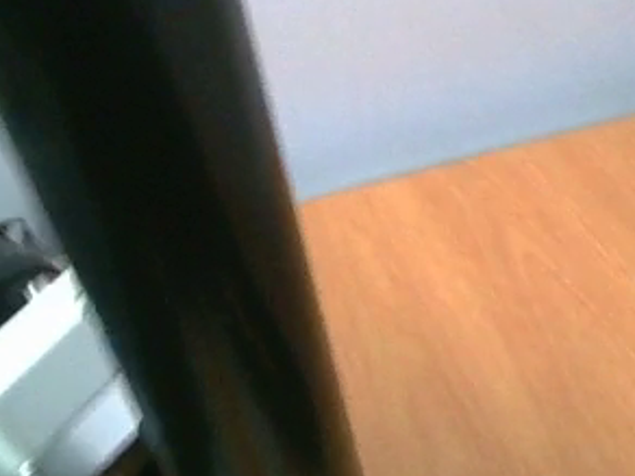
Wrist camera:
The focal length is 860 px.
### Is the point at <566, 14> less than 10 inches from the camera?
No.

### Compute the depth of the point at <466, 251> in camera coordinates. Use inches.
24.1 inches.

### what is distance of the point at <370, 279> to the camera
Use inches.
23.9 inches.

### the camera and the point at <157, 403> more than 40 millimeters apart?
Yes.

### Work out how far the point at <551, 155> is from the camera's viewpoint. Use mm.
695 millimeters.

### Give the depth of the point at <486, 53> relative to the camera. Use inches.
29.2 inches.

